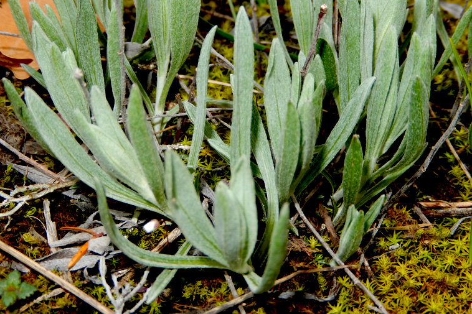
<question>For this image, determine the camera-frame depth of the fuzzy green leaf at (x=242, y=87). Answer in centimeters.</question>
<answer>Looks like 13.6 centimeters.</answer>
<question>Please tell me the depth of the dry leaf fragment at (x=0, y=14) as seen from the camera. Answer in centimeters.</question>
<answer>Maybe 19.1 centimeters.</answer>
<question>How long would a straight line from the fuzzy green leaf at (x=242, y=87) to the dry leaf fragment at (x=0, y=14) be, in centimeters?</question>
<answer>It's about 9.1 centimeters.</answer>
